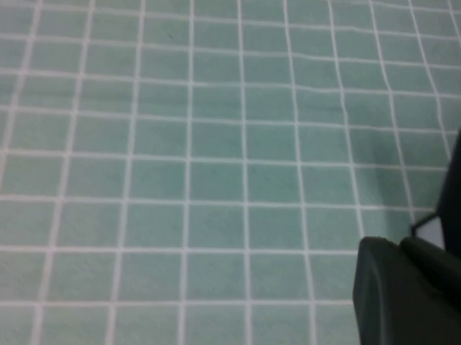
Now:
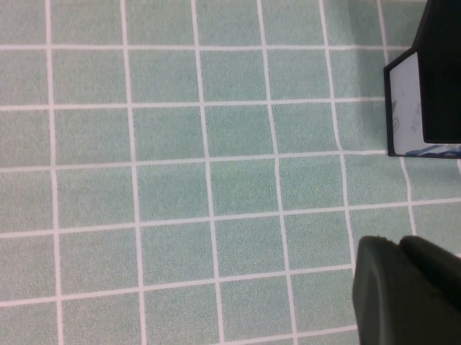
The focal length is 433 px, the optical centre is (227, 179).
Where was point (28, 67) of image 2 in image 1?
[107, 217]
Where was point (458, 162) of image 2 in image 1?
out of view
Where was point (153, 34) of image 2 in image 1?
[210, 192]
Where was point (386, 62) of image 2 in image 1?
[413, 221]
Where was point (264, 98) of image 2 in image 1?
[304, 249]
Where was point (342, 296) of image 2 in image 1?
out of view
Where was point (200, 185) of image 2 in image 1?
[244, 328]
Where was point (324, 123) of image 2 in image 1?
hidden
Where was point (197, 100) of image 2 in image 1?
[244, 248]
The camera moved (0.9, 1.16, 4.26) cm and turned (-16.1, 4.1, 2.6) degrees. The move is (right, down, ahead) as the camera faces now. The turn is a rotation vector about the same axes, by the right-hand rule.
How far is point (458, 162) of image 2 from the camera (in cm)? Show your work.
In image 1: out of view, so can't triangulate
Estimated depth ~ 31.2 cm
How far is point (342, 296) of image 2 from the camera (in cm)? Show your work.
In image 1: out of view, so can't triangulate
Estimated depth ~ 28.0 cm
